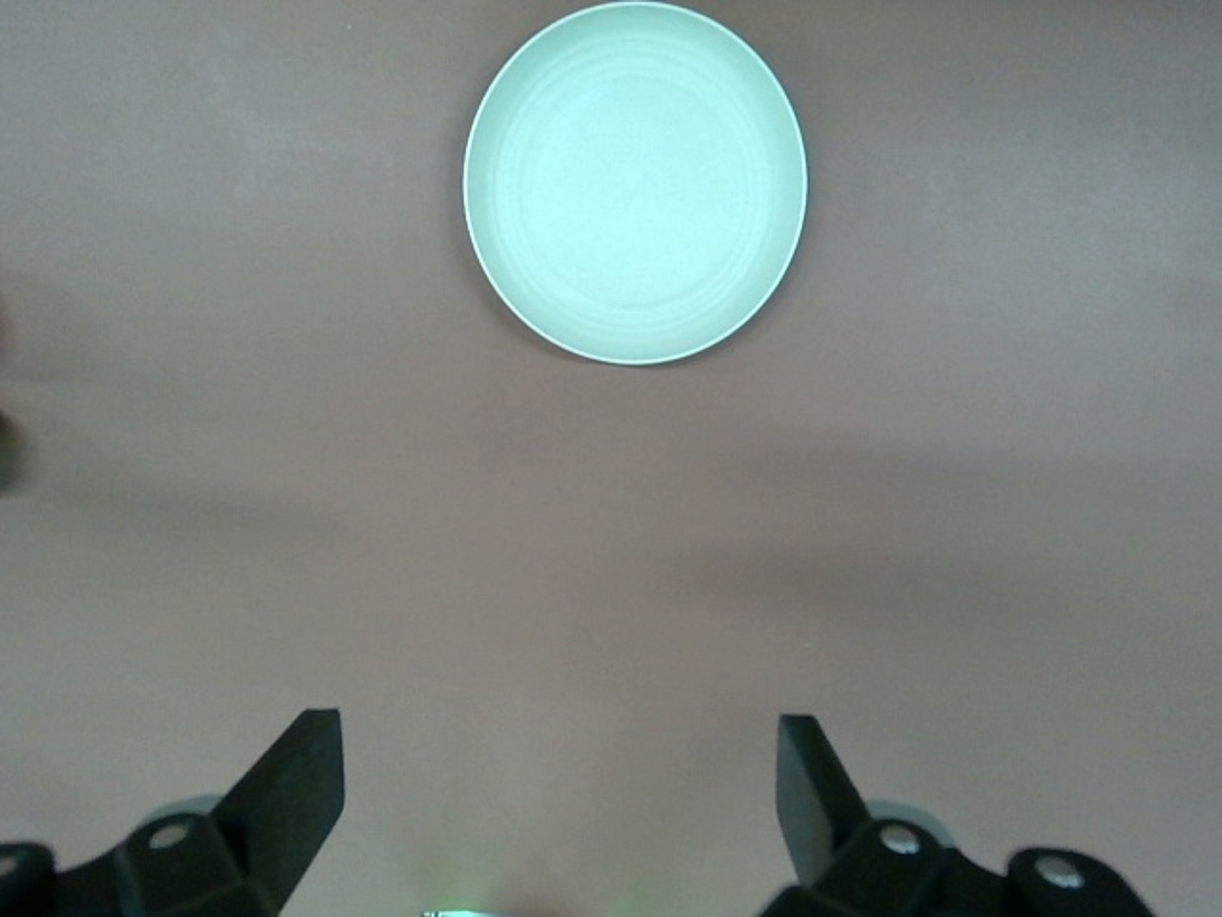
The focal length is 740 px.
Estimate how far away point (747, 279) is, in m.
0.507
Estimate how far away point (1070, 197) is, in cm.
50.8
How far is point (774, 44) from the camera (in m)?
0.481
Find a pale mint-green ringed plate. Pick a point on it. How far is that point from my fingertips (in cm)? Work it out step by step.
Where the fingertips would meet: at (567, 730), depth: about 16.4 cm
Pale mint-green ringed plate: at (634, 172), depth: about 49.6 cm
Forward = object depth - fingertip depth = 49.6 - 16.4 = 33.2 cm
Right of the fingertips: about 2.3 cm
Down from the fingertips: about -25.4 cm
Straight-line distance = sqrt(forward^2 + right^2 + down^2) = sqrt(33.2^2 + 2.3^2 + (-25.4)^2) = 41.9 cm
